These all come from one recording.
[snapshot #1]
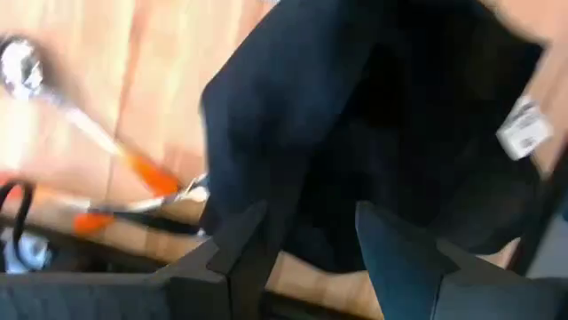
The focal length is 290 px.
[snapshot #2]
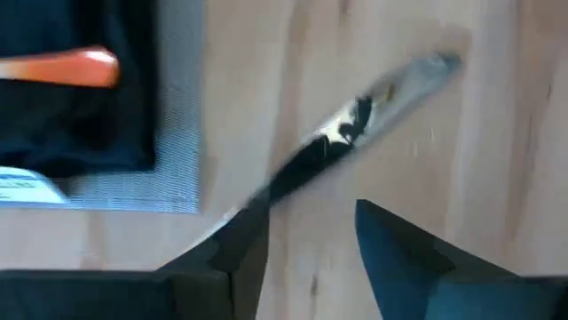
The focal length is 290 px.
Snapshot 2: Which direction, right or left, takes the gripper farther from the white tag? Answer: right
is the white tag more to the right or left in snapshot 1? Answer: right
